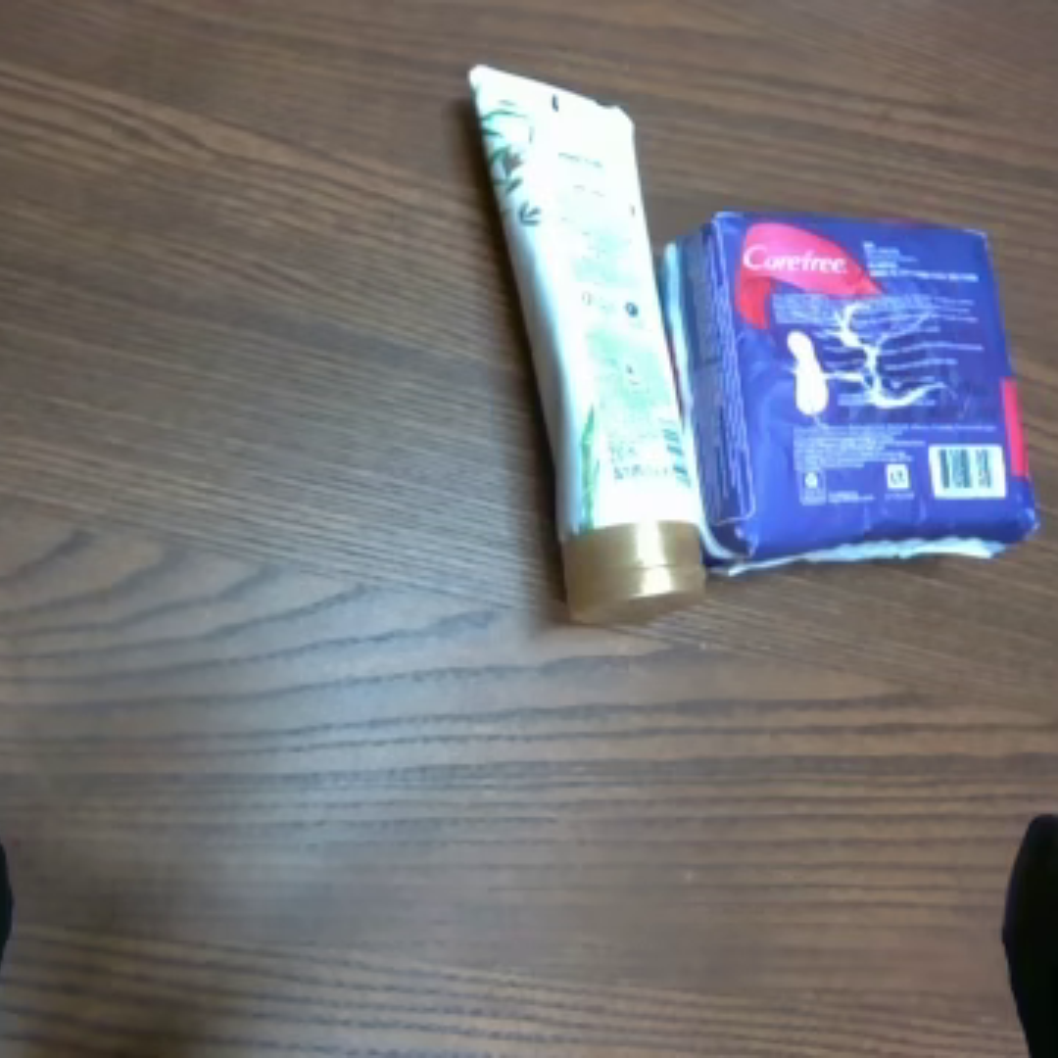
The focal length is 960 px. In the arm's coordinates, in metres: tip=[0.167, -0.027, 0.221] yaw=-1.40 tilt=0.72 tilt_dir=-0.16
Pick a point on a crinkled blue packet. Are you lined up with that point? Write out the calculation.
Crinkled blue packet: at (830, 312)
Where the gripper would land if lowered vertically: (292, 781)
Error right in the picture ≈ 0.175 m
Error up in the picture ≈ 0.163 m
Picture right, in the arm's axes = (cos(yaw), sin(yaw)) = (cos(-1.40), sin(-1.40)) = (0.170, -0.985)
Picture up, in the arm's axes = (-sin(yaw), cos(yaw)) = (0.985, 0.170)
Move = error right × picture right + error up × picture up = 0.175 × (0.170, -0.985) + 0.163 × (0.985, 0.170) = (0.190, -0.145) m
Target = tip + move = (0.167, -0.027) + (0.190, -0.145) = (0.357, -0.172) m
Distance to move = √(0.190² + (-0.145)²) = 0.239 m
Lined up (within 0.02 m)? 0.239 ≥ 0.02, so no
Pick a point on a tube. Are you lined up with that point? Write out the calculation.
Tube: at (556, 136)
Where the gripper would land if lowered vertically: (292, 781)
Error right in the picture ≈ 0.084 m
Error up in the picture ≈ 0.235 m
Picture right, in the arm's axes = (cos(yaw), sin(yaw)) = (cos(-1.40), sin(-1.40)) = (0.170, -0.985)
Picture up, in the arm's axes = (-sin(yaw), cos(yaw)) = (0.985, 0.170)
Move = error right × picture right + error up × picture up = 0.084 × (0.170, -0.985) + 0.235 × (0.985, 0.170) = (0.246, -0.043) m
Target = tip + move = (0.167, -0.027) + (0.246, -0.043) = (0.413, -0.070) m
Distance to move = √(0.246² + (-0.043)²) = 0.250 m
Lined up (within 0.02 m)? 0.250 ≥ 0.02, so no
